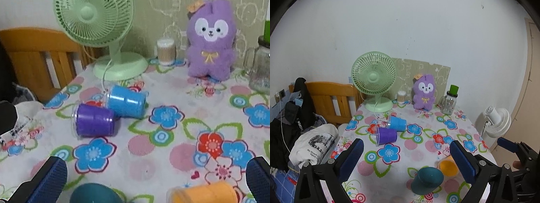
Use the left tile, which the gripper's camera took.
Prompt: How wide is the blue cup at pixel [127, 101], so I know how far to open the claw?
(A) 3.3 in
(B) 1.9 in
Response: A

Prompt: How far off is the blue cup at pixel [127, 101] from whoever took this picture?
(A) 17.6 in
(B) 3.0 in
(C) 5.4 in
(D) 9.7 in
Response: A

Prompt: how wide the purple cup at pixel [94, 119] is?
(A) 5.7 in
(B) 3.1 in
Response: B

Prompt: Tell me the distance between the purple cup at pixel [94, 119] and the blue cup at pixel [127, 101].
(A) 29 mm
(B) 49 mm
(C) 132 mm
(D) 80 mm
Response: D

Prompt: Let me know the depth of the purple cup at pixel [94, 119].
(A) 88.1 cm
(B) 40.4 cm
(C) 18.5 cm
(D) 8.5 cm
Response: B

